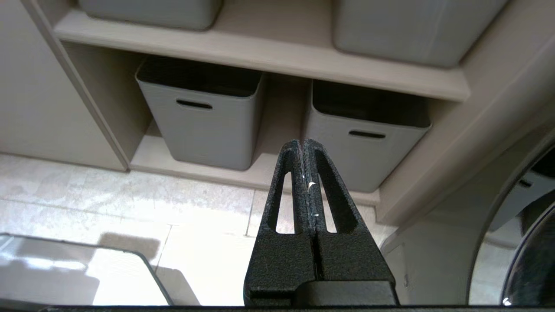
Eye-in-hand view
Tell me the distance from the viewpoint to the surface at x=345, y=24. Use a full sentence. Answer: The distance from the camera to the surface at x=345, y=24 is 46.1 centimetres.
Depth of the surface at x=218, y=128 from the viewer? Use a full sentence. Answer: Measured from the camera, the surface at x=218, y=128 is 65.9 centimetres away.
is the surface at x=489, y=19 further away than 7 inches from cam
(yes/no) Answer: Yes
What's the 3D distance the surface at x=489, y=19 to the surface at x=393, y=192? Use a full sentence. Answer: The distance separating the surface at x=489, y=19 and the surface at x=393, y=192 is roughly 42.9 centimetres.
